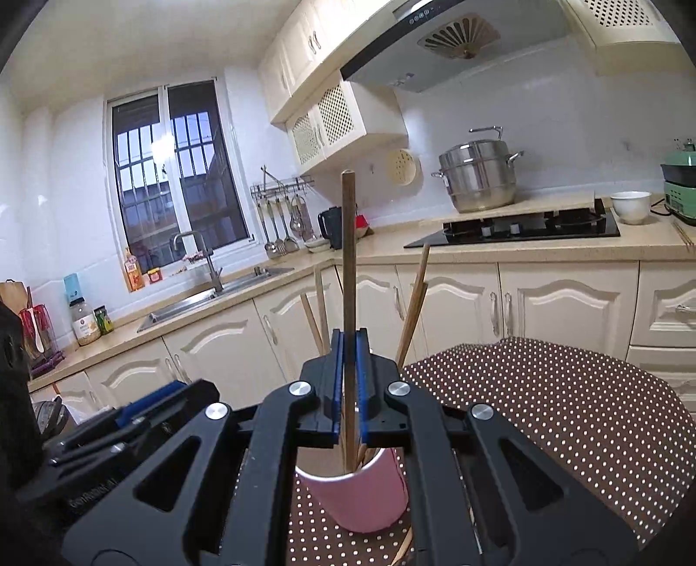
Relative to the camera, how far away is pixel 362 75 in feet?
2.954

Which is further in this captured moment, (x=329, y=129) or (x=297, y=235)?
(x=297, y=235)

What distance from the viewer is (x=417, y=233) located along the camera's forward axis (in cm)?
124.1

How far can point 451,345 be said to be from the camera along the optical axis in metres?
0.872

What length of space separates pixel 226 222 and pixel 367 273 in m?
1.052

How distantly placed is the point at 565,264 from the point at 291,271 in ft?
3.507

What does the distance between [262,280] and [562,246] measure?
45.70 inches

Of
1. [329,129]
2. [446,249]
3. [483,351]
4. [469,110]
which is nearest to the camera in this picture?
[483,351]

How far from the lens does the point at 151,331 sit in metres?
0.812

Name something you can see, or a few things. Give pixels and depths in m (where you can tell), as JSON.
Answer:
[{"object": "dark wooden chopstick", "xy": [348, 244]}, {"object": "pink cup", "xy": [361, 492], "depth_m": 0.141}]

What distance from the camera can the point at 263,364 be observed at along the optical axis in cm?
108.3

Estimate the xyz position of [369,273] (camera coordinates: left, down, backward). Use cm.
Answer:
(-8.4, 1.9, -111.2)

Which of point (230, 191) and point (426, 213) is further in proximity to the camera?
point (230, 191)

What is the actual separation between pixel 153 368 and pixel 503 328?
49.23 inches

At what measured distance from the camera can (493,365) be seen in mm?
342

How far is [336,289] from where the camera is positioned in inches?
51.32

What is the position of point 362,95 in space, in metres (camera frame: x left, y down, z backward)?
(-0.064, -0.882, -1.161)

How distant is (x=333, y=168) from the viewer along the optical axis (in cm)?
179.7
